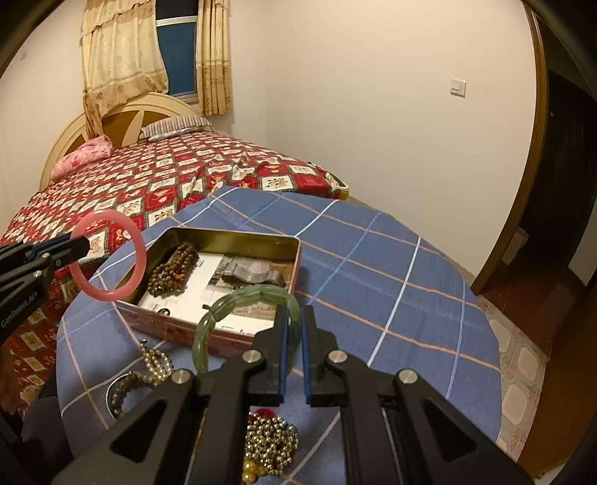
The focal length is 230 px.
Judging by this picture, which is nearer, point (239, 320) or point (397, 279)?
point (239, 320)

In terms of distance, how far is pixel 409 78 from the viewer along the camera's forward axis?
2.930ft

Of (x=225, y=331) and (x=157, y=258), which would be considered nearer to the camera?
(x=225, y=331)

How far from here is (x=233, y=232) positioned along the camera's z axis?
29.8 centimetres

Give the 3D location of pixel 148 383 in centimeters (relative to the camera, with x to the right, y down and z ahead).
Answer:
(-14.2, 12.9, 16.7)

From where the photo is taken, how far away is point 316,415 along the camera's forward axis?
0.526 ft

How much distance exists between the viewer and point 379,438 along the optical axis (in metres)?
0.038

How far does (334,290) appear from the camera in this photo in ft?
0.924

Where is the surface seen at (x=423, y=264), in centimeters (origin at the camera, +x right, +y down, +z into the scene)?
(20.4, 1.6, 31.0)

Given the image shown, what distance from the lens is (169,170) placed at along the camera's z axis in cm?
71.9

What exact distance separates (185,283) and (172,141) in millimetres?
1522

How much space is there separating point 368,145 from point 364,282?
141.4cm

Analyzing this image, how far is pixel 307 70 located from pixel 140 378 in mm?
2166

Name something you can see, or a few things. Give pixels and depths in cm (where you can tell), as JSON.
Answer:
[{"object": "green bangle", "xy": [239, 299]}, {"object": "bead bracelet", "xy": [123, 388]}, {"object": "blue checked round table", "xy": [373, 261], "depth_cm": 32.2}, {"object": "doorway", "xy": [567, 179]}, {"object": "tin", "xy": [239, 236], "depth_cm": 30.2}]

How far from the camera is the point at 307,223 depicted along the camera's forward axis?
15.97 inches

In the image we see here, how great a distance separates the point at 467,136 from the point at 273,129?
198.6 centimetres

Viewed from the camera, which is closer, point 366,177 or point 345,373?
point 345,373

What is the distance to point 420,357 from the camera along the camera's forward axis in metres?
0.195
